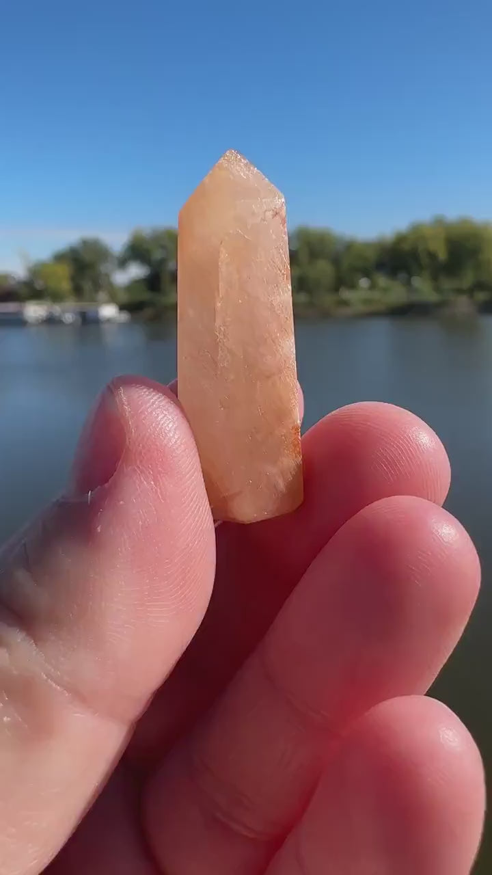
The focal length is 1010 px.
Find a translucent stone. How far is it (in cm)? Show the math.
Position in the image: (238, 343)
Endpoints: (225, 154), (251, 521)
Size in the image = sqrt((251 - 225)^2 + (521 - 154)^2) = 368 px
Physical size: about 4.9 cm
Distance from the camera = focal length * physical size / size in the image = 1010 * 4.9 / 368 = 13.4 cm
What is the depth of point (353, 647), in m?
0.13
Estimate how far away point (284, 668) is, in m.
0.13
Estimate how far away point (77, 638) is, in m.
0.12
